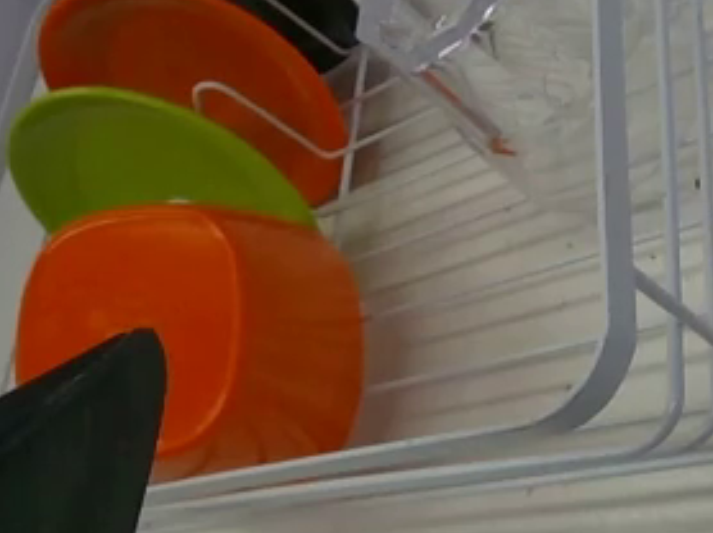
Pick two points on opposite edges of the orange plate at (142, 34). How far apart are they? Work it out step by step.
True size ≈ 14.2 cm
Edge pixels: (52, 7), (348, 137)
Apparent size = sqrt((348 - 52)^2 + (137 - 7)^2) = 323 px
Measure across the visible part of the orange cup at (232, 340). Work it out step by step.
True size ≈ 11.6 cm
Edge pixels: (19, 340), (360, 340)
Apparent size = 360 - 19 = 341 px
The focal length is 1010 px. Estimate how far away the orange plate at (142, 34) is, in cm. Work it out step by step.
Depth = focal length * true size / apparent size = 1010 * 14.2 / 323 = 44.4 cm
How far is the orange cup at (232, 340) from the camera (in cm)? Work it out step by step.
Depth = focal length * true size / apparent size = 1010 * 11.6 / 341 = 34.4 cm
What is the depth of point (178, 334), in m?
0.321
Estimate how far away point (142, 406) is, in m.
0.140
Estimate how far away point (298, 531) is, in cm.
41.4
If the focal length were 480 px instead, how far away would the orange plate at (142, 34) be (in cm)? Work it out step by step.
Depth = focal length * true size / apparent size = 480 * 14.2 / 323 = 21.1 cm
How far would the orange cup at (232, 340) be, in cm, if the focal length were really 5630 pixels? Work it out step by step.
Depth = focal length * true size / apparent size = 5630 * 11.6 / 341 = 191.5 cm
